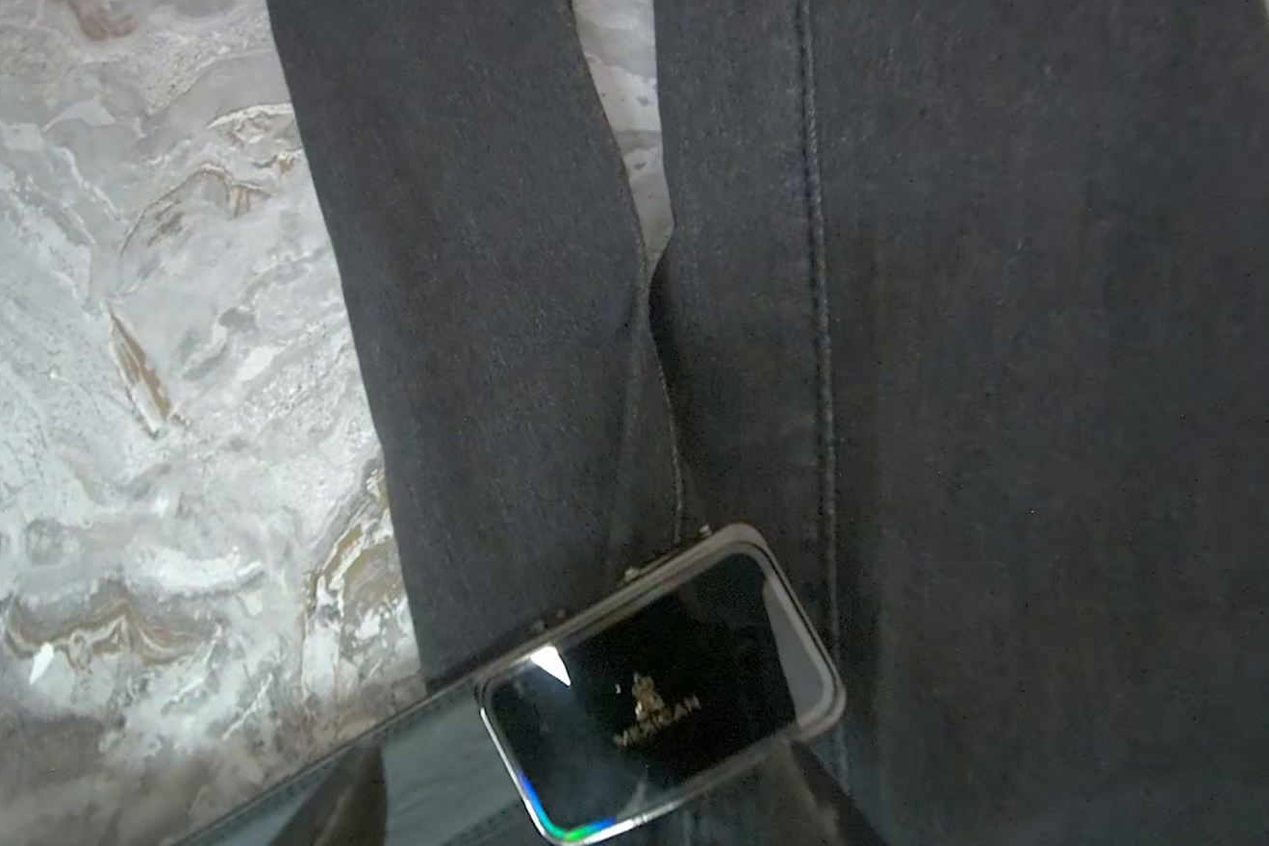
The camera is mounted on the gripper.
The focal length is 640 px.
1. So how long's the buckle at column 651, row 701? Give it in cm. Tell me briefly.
At full length, the buckle at column 651, row 701 measures close to 6.9 cm.
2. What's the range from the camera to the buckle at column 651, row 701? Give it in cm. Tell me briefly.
The range from the camera to the buckle at column 651, row 701 is 13.4 cm.
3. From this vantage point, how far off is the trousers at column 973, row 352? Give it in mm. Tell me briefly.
Looking through the camera, the trousers at column 973, row 352 is about 141 mm away.
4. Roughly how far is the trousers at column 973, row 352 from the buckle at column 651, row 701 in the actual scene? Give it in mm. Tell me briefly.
The trousers at column 973, row 352 and the buckle at column 651, row 701 are 99 mm apart.
